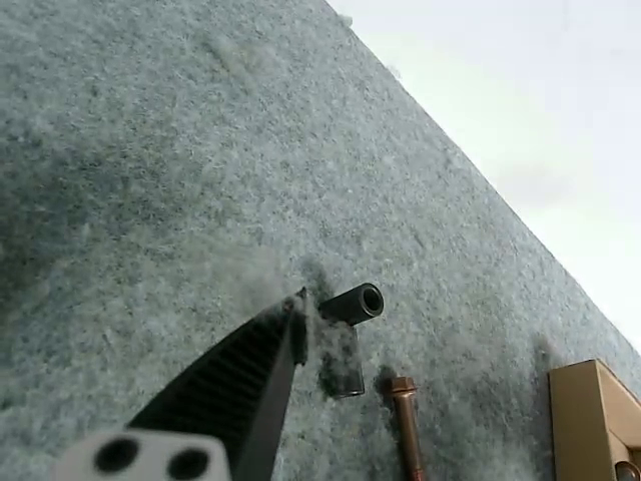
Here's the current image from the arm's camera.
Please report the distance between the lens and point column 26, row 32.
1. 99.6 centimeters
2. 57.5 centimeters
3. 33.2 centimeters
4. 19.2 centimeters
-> 4
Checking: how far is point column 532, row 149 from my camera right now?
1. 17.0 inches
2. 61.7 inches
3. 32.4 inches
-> 1
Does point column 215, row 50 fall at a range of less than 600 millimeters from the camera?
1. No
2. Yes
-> 2
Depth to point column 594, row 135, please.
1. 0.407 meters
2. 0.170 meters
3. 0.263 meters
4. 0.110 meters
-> 1
